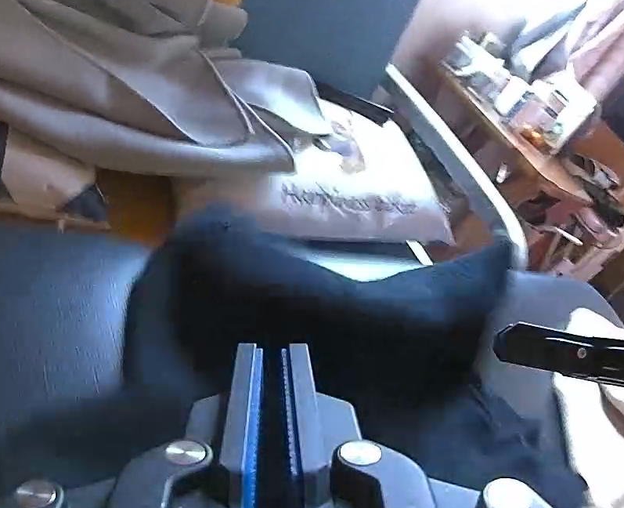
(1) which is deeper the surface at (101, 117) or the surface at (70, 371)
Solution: the surface at (101, 117)
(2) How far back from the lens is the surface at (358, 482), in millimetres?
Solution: 80mm
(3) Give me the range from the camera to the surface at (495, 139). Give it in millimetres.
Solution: 1179mm
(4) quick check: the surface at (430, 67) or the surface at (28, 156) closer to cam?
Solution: the surface at (28, 156)
